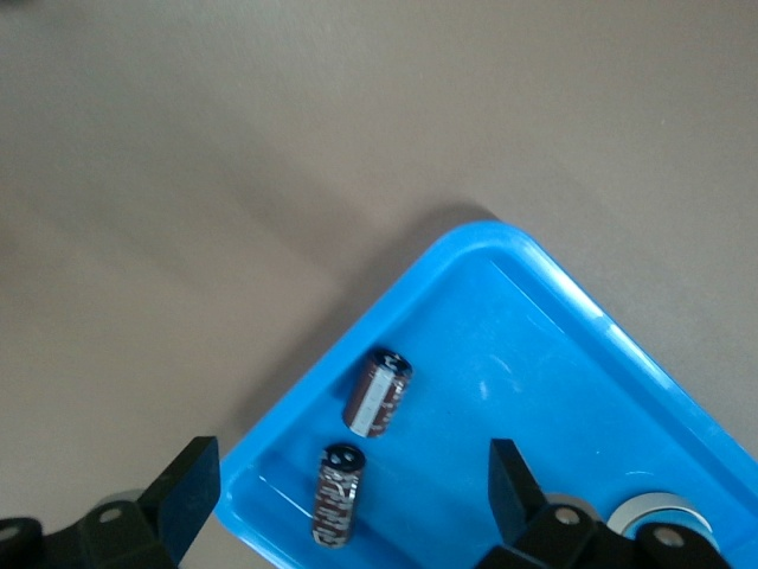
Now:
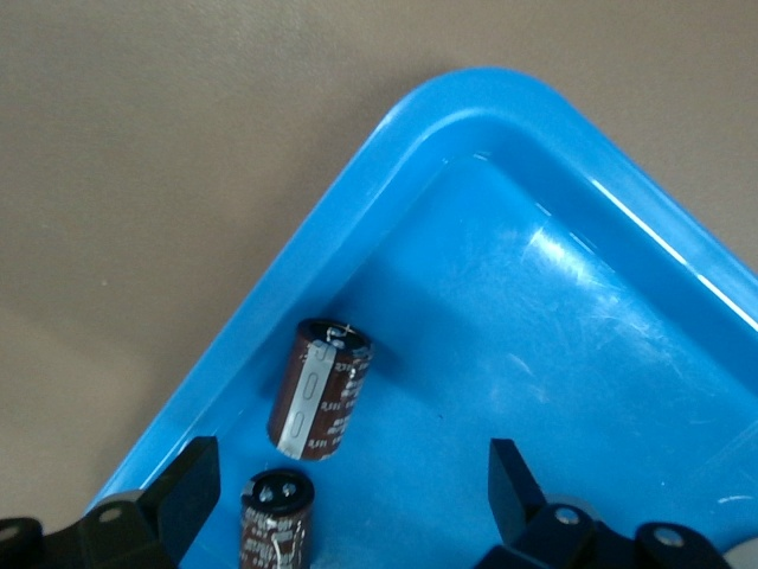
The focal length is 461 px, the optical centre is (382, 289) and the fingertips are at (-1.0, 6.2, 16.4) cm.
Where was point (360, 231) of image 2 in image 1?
[411, 306]
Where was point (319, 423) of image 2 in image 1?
[379, 415]
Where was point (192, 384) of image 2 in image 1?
[301, 389]
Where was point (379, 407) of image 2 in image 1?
[411, 405]
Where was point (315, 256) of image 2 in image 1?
[387, 319]
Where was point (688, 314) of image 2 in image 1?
[601, 358]
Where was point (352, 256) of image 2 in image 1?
[405, 317]
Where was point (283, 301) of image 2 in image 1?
[365, 342]
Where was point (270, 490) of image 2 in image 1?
[337, 456]
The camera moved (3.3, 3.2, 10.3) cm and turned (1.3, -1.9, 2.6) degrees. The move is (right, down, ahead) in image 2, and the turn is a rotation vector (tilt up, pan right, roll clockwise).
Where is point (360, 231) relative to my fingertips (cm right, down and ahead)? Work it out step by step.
Match in image 1: (411, 306)
Lens distortion: small
With the camera's turn undone = (411, 306) rotated by (-1.3, 1.9, -2.6) degrees = (427, 315)
Shift in y = 315 - 231 = 84 px
Pixels from centre = 315 - 289 = 26 px
Depth = (focal length * move down - pixels from centre * move ahead) / shift = (461 * 3.2 - 26 * 10.3) / 84 = (1475.2 - 267.8) / 84 = 1207.4 / 84 = 14.4 cm
Right of the camera = (x - centre x) * depth / focal length = (360 - 382) * 14.4 / 461 = -0.7 cm
Down from the camera = (y - centre y) * depth / focal length = (231 - 289) * 14.4 / 461 = -1.8 cm
From the fingertips = (right, down, depth) - fingertips = (-0.7, -1.8, 14.4) - (-1.0, 6.2, 16.4) = (0.3, -8.0, -2.0) cm
Between the fingers? no
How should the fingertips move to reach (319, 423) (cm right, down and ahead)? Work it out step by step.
Match in image 1: (379, 415)
Lens distortion: small
With the camera's turn undone = (379, 415) rotated by (-1.3, 1.9, -2.6) degrees = (400, 426)
Shift in x = 400 - 319 = 81 px
Pixels from centre = 400 - 382 = 18 px
Depth = (focal length * move right - pixels from centre * move ahead) / shift = (461 * 3.3 - 18 * 10.3) / 81 = (1521.3 - 185.4) / 81 = 1335.9 / 81 = 16.5 cm
Right of the camera = (x - centre x) * depth / focal length = (319 - 382) * 16.5 / 461 = -2.3 cm
Down from the camera = (y - centre y) * depth / focal length = (423 - 289) * 16.5 / 461 = 4.8 cm
From the fingertips = (right, down, depth) - fingertips = (-2.3, 4.8, 16.5) - (-1.0, 6.2, 16.4) = (-1.3, -1.4, 0.1) cm
Between the fingers? maybe
